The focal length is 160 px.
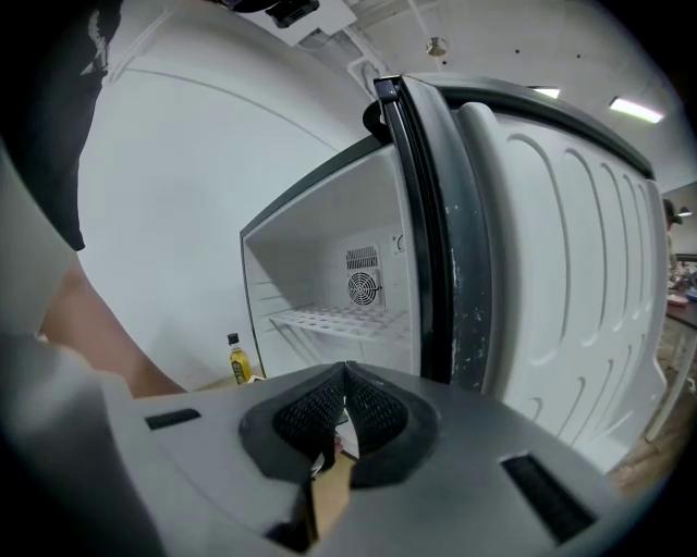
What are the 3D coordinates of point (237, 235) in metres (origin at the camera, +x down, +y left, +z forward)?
(-0.177, 0.442, 0.571)

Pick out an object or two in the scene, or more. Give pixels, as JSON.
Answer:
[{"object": "door hinge", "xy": [389, 89]}]

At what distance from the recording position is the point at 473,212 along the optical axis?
0.189 feet

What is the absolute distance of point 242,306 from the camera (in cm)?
57.5

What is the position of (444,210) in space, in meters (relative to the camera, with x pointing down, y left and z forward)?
(-0.030, -0.042, 0.063)

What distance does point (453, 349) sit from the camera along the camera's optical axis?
0.066 metres

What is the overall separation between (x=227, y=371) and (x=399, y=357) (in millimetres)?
612

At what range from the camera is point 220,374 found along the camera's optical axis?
0.464m

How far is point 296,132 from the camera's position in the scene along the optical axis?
79.9cm

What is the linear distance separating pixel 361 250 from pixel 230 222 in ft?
1.782

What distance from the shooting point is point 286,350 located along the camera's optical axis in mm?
397

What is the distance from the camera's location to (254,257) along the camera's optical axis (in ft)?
1.139

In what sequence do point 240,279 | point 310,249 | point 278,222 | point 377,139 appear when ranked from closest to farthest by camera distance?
point 377,139 < point 278,222 < point 310,249 < point 240,279

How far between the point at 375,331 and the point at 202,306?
59.1 centimetres

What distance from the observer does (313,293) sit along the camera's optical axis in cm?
47.1

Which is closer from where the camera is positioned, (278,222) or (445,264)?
(445,264)

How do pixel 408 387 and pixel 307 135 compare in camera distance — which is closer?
pixel 408 387

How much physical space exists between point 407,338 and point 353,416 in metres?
0.111
